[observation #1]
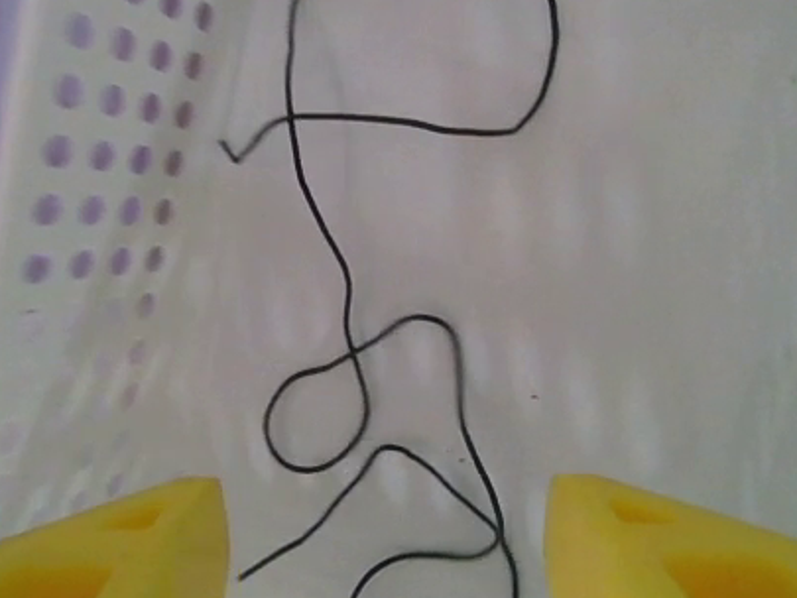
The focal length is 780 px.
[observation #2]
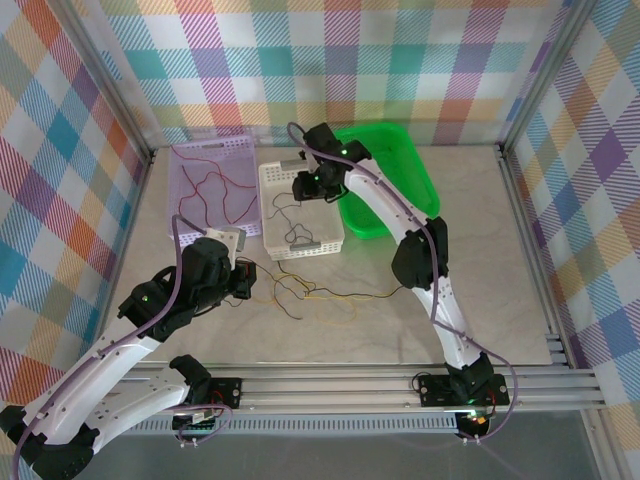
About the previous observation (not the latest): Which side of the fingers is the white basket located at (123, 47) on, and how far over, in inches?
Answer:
left: 2.7
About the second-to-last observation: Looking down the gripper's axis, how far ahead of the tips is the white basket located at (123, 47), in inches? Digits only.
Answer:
5.3
